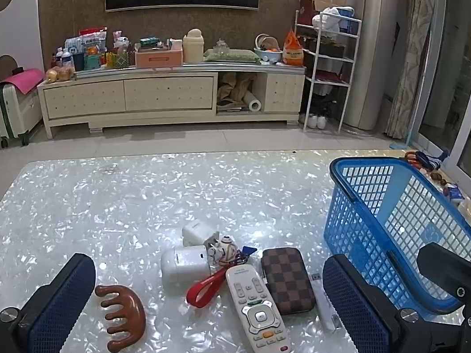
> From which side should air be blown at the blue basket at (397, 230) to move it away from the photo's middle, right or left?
left
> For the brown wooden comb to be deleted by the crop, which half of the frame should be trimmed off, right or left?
left
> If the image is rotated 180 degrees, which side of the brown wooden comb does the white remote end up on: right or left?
left
